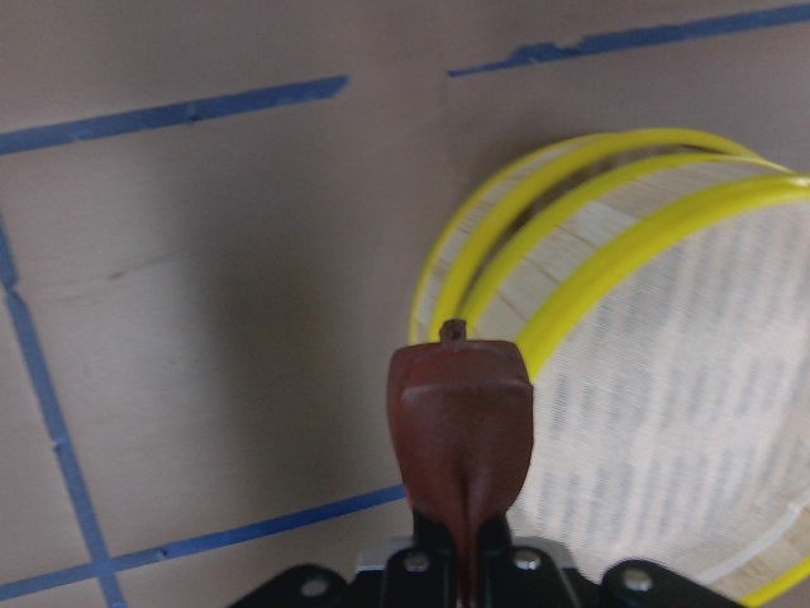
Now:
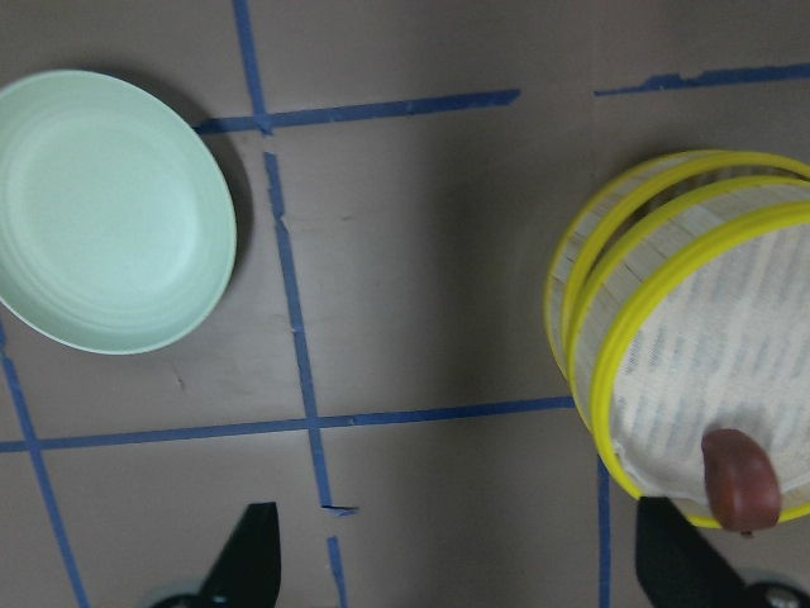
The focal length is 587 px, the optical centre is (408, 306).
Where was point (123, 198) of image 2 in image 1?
out of view
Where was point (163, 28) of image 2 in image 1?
out of view
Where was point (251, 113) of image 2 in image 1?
out of view
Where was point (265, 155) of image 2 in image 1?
out of view
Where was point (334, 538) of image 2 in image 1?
out of view
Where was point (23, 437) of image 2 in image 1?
out of view
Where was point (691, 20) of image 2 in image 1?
out of view
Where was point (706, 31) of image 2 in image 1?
out of view
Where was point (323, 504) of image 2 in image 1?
out of view
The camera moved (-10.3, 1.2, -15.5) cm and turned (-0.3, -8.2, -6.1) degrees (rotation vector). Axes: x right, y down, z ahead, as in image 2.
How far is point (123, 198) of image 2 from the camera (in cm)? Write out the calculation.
In image 1: out of view, so can't triangulate
Depth by eye ≈ 46.6 cm
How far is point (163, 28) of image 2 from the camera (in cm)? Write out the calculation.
In image 1: out of view, so can't triangulate
Depth by eye ≈ 44.5 cm
